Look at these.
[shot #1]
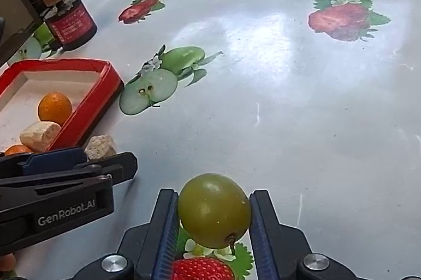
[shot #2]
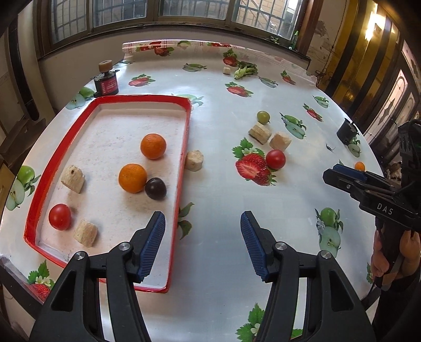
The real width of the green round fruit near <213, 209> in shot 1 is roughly 3 cm.
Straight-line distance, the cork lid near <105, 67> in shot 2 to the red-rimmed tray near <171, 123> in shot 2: 22 cm.
